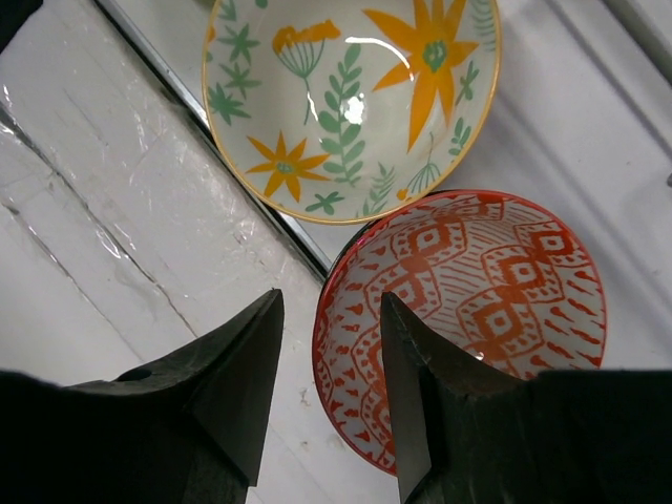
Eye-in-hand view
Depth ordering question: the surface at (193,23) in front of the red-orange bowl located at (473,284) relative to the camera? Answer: No
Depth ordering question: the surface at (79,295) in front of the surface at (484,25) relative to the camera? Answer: No
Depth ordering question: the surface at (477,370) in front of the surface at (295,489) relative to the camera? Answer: Yes
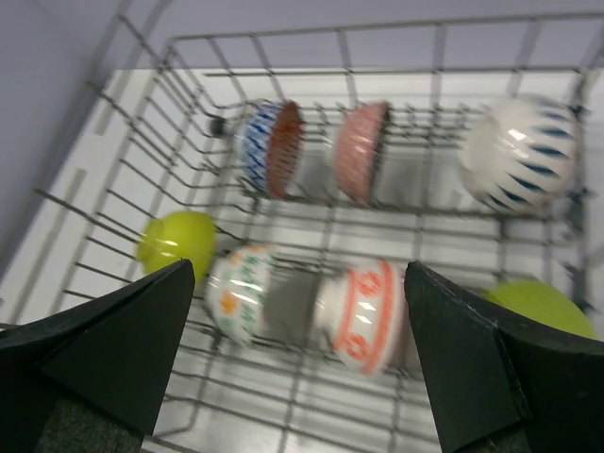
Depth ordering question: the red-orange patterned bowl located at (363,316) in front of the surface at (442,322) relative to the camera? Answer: No
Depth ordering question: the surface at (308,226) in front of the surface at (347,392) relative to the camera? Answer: No
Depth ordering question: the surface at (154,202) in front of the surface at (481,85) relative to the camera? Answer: No
